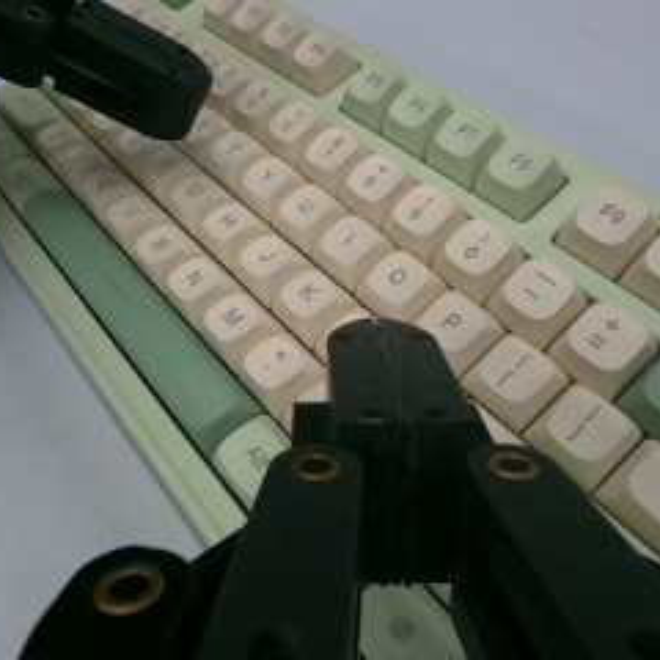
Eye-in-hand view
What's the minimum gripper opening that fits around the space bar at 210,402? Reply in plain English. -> 1.7 cm
